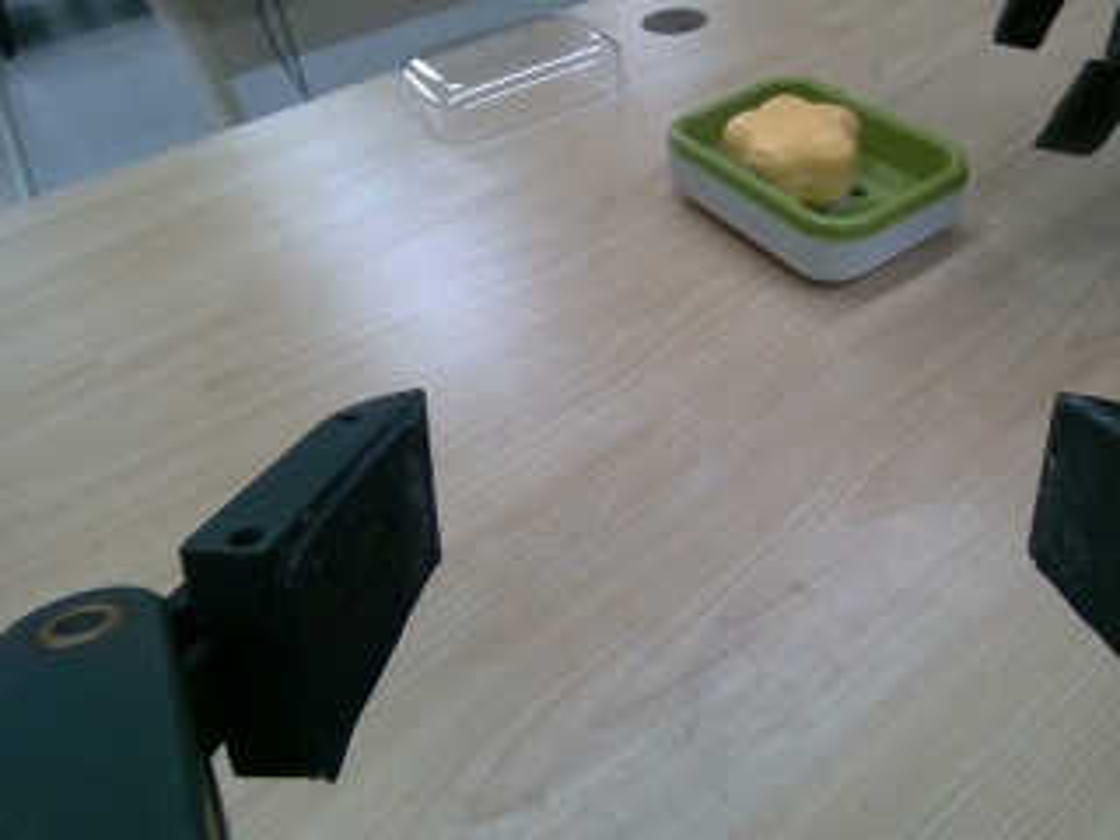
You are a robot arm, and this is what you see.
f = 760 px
Q: Straight-line distance, the green soap dish at (x=834, y=243) to the yellow flower-shaped soap bar at (x=789, y=138) (cm)?
A: 6.2
Q: Tell me the width of the yellow flower-shaped soap bar at (x=789, y=138) in the real world. Answer in cm.
A: 6.5
